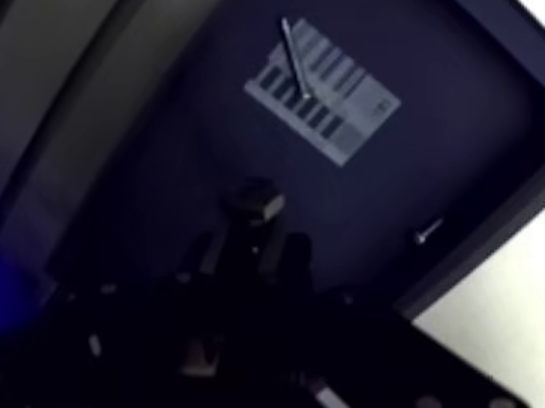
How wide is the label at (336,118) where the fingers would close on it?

About 4 centimetres.

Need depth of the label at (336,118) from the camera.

About 22 centimetres.

